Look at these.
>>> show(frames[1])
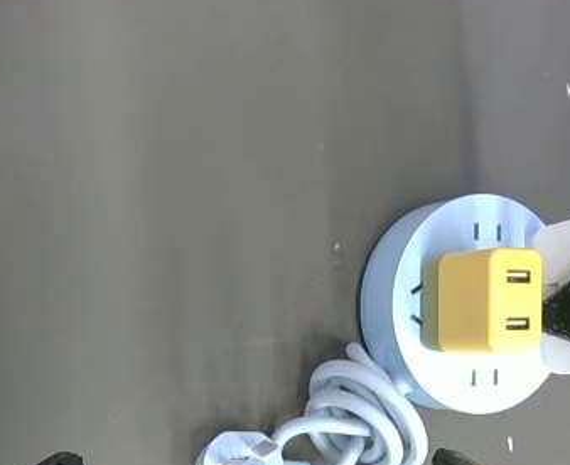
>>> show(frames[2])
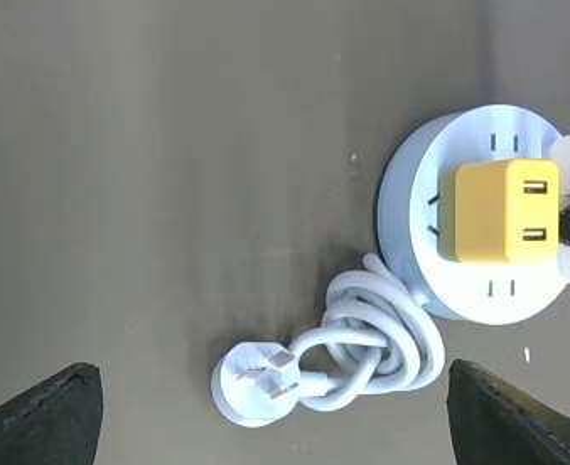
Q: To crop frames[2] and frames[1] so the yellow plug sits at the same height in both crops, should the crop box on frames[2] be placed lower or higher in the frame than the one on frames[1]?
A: Higher
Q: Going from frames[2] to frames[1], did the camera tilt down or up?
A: Up
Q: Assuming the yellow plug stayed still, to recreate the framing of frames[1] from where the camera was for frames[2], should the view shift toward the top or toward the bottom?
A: Toward the top
